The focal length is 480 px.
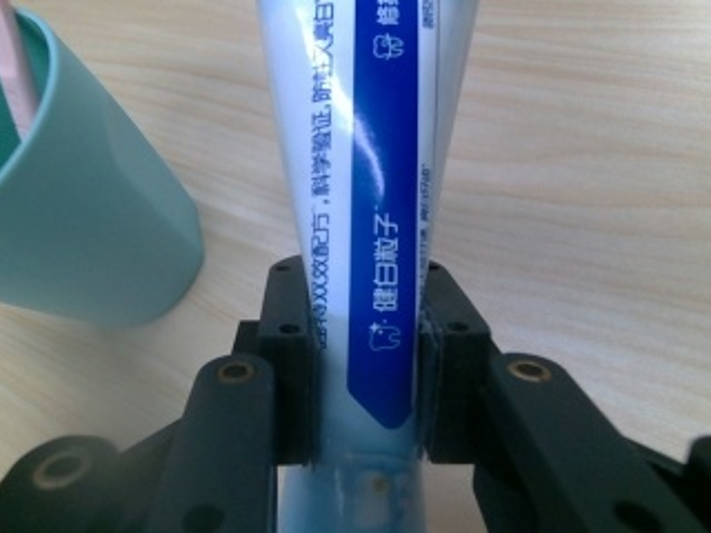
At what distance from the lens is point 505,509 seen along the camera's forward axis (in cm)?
6.8

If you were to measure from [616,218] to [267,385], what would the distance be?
15.8cm

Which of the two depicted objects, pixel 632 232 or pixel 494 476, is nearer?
pixel 494 476

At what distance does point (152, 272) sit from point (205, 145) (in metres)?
0.083

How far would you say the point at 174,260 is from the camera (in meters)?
0.186

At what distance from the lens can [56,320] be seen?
21.2cm

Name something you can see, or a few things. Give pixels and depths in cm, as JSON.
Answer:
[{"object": "tube", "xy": [369, 189], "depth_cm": 7.7}, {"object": "mug", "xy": [7, 189], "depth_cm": 11.0}]

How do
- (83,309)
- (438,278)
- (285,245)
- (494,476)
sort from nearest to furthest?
(494,476), (438,278), (83,309), (285,245)

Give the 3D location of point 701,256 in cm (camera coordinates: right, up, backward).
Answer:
(11.3, 0.3, -17.0)

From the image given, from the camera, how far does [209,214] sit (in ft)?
0.709

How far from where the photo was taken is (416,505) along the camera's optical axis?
85 millimetres

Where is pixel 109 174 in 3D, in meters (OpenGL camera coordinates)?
(-0.075, 0.028, -0.141)

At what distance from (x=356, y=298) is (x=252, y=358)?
20mm

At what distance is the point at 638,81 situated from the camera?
0.649ft

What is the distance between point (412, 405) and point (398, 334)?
0.013m

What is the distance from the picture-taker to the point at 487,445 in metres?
0.074

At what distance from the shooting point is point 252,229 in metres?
0.209

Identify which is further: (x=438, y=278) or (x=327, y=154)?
(x=438, y=278)
